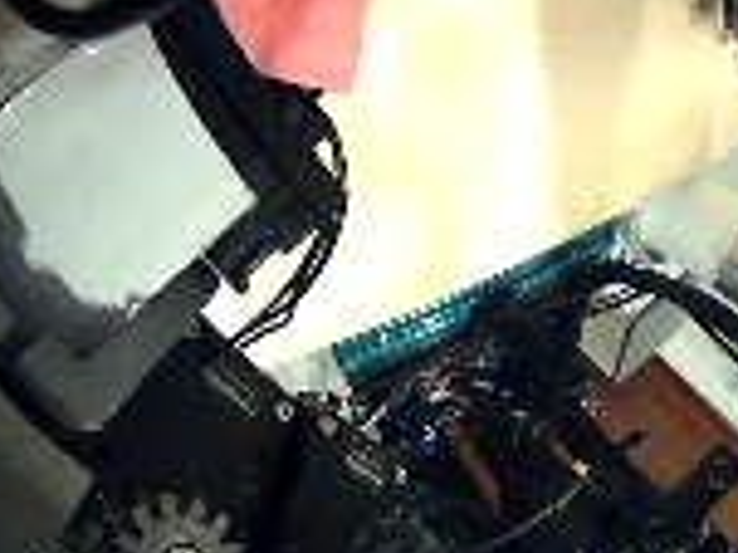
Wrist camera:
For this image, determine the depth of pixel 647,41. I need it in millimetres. 164 mm.
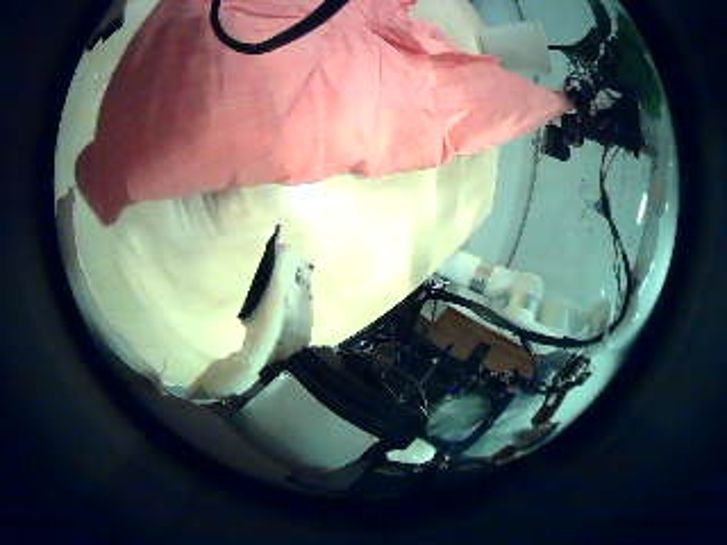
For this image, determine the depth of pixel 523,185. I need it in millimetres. 807 mm.
